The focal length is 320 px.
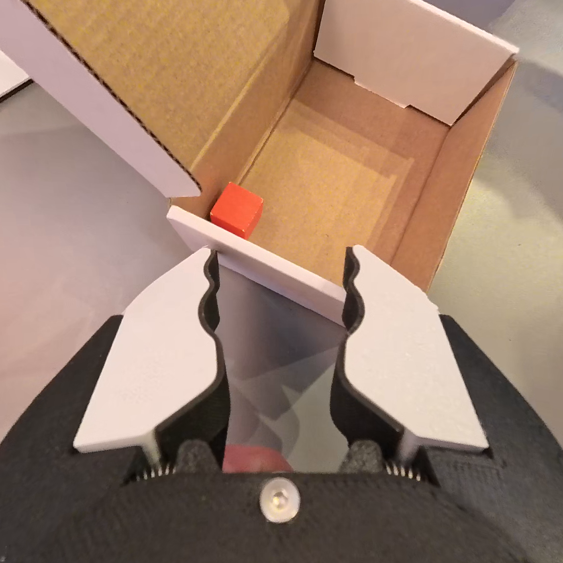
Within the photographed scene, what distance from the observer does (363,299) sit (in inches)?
3.77

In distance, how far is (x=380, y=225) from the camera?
19.0 centimetres

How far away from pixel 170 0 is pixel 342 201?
4.84 inches

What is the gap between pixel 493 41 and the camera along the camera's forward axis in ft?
0.504

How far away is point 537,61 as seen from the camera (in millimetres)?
230

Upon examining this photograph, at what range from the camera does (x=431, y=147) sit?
20.4 cm

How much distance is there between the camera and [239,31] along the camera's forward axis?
0.127 meters

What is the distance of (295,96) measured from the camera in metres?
0.204

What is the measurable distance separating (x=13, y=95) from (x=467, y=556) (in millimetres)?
274

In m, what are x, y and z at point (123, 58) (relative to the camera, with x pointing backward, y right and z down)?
(-0.090, -0.045, -0.063)

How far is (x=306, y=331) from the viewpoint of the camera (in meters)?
0.174

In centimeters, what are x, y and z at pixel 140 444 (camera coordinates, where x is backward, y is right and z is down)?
(-6.1, -2.6, 3.0)

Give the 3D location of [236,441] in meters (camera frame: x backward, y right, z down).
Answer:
(-0.159, -0.022, 0.077)

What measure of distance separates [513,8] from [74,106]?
0.317m

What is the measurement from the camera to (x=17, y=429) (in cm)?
6.3

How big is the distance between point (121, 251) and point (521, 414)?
0.178m

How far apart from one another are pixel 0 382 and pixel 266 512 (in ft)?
0.556
